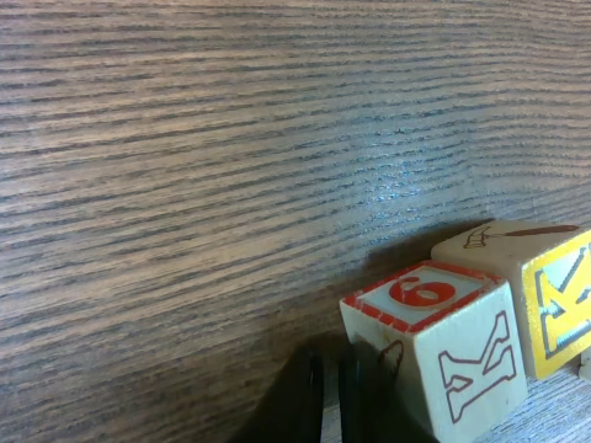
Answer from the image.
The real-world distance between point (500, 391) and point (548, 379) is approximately seven centimetres.
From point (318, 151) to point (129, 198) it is four centimetres.
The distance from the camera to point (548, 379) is thirteen centimetres.
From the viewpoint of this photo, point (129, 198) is eight centimetres away.
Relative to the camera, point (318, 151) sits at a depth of ten centimetres.
